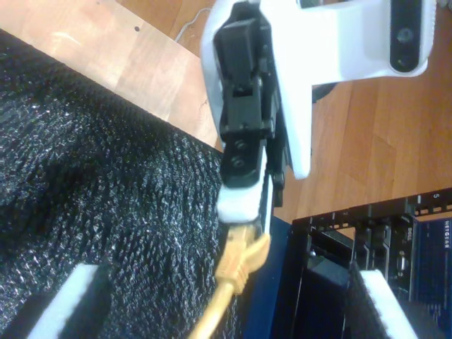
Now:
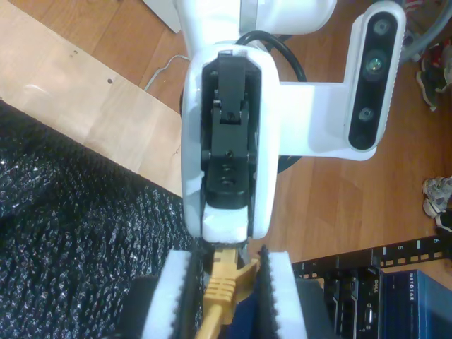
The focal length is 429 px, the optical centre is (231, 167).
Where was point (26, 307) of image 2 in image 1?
[62, 247]
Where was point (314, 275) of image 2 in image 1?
[345, 224]
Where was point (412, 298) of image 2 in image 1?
[447, 245]
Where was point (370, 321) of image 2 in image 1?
[402, 268]
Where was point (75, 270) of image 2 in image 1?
[108, 213]
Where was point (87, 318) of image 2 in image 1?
[122, 259]
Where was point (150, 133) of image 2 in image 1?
[178, 82]
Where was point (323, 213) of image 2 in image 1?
[354, 171]
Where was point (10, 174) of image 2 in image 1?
[42, 118]
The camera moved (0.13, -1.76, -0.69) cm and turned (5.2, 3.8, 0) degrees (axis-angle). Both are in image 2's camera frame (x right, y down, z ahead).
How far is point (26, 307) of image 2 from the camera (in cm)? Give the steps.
In image 1: (62, 247)
Lens distortion: small
Corrected for the turn = (62, 247) rotated by (-5.2, -3.8, 0) degrees = (24, 291)
Parallax in y = 291 - 307 = -16 px
Pixels from centre = 291 - 167 = 124 px
Depth = (focal length * move down - pixels from centre * move ahead) / parallax = (429 * (-1.76) - 124 * (-0.69)) / (-16) = (-755.04 - (-85.56)) / (-16) = -669.48 / (-16) = 41.8 cm
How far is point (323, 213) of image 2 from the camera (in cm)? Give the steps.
In image 1: (354, 171)
Lens distortion: small
Corrected for the turn = (354, 171) rotated by (-5.2, -3.8, 0) degrees = (324, 210)
Parallax in y = 210 - 213 = -3 px, too small to triangulate
Depth by eye ≈ 223.6 cm
